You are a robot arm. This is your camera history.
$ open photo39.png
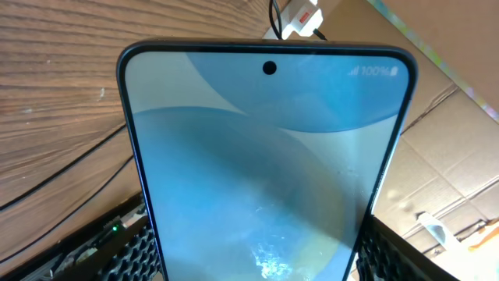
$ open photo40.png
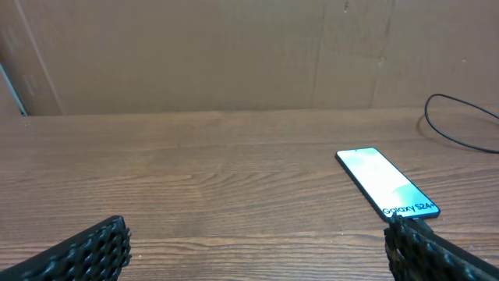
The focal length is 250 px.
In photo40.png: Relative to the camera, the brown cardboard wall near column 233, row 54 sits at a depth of 570mm.
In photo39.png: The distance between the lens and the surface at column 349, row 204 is 81mm.
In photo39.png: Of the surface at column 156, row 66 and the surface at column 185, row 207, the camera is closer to the surface at column 156, row 66.
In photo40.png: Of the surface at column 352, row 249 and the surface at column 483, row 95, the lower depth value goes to the surface at column 352, row 249.
